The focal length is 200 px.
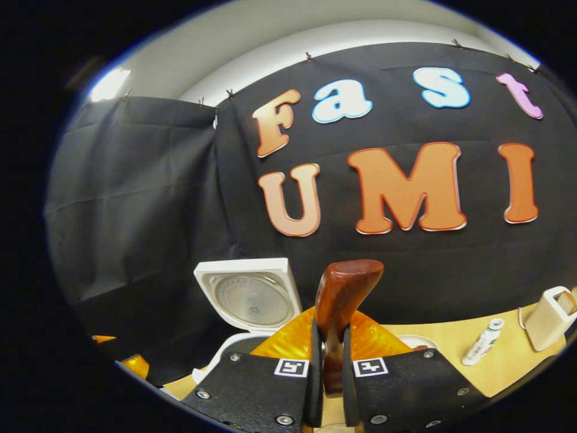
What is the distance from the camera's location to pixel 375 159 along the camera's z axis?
540 mm

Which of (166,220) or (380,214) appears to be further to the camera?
(166,220)

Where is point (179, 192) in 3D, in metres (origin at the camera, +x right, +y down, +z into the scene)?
(-0.578, -0.140, 0.896)

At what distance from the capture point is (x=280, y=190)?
77.8 cm

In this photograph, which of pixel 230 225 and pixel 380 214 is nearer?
pixel 380 214

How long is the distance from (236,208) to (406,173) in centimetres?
79.6

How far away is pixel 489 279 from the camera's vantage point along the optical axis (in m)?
0.34

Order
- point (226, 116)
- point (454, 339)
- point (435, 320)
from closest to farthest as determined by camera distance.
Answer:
point (454, 339) < point (435, 320) < point (226, 116)

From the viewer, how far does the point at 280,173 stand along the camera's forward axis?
2.544ft

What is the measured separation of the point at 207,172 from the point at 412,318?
129.3 cm

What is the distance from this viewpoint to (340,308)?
86 millimetres

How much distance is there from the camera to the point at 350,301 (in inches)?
3.31

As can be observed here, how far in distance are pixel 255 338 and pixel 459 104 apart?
102.2cm

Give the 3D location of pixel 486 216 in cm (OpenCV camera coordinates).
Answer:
(57.7, -0.4, 34.7)

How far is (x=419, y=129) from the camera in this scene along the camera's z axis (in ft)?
1.45

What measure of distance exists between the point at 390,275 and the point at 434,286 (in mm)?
172

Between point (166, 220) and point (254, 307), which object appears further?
point (166, 220)

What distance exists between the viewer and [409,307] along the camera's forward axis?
53.6 cm

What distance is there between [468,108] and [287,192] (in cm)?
77.0

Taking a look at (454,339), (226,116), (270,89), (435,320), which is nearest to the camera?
(454,339)

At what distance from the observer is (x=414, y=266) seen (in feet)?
1.70

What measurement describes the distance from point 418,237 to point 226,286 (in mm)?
565

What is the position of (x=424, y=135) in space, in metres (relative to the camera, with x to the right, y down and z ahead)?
(0.397, -0.292, 0.434)
